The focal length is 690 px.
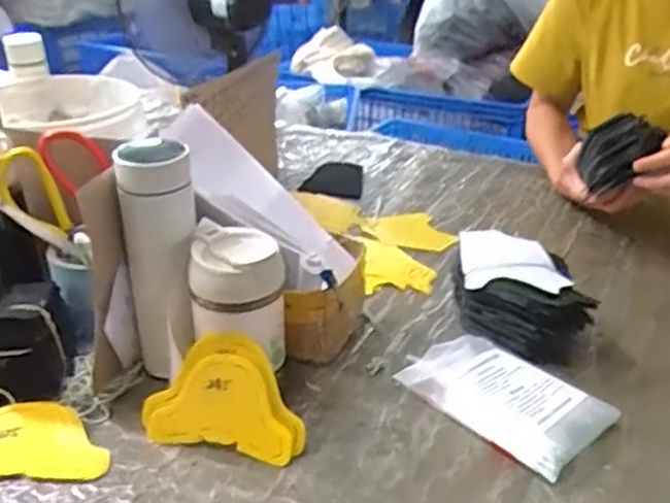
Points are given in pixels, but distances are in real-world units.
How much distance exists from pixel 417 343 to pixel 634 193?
1.231ft

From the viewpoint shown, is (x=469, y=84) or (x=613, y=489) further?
(x=469, y=84)

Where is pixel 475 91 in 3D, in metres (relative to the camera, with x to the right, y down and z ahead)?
(0.504, -0.574, 2.484)

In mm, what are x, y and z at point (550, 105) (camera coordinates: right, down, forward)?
(349, -236, 1122)

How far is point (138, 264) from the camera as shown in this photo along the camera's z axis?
0.622 meters

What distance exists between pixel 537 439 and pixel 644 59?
2.139 ft

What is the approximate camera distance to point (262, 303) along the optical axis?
1.974ft

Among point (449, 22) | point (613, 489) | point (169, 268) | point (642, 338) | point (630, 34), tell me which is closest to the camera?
point (613, 489)

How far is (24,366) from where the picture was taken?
629mm

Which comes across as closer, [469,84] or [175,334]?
[175,334]

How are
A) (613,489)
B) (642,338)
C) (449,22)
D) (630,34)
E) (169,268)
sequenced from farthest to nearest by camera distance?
(449,22) > (630,34) > (642,338) > (169,268) > (613,489)

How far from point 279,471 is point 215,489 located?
55 mm

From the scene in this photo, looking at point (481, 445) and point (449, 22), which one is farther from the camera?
point (449, 22)

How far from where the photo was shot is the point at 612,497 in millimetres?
553

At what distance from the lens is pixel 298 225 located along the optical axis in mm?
758

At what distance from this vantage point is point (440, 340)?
2.404 ft

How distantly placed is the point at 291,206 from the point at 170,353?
20.8 centimetres

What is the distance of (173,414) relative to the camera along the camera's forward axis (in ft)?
2.001

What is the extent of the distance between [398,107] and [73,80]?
168.1cm

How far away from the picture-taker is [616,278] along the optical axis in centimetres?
85.1

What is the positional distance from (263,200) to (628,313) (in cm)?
42.8

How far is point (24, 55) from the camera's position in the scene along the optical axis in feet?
3.026

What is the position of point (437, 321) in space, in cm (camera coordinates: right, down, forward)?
(11.5, 7.8, 78.1)
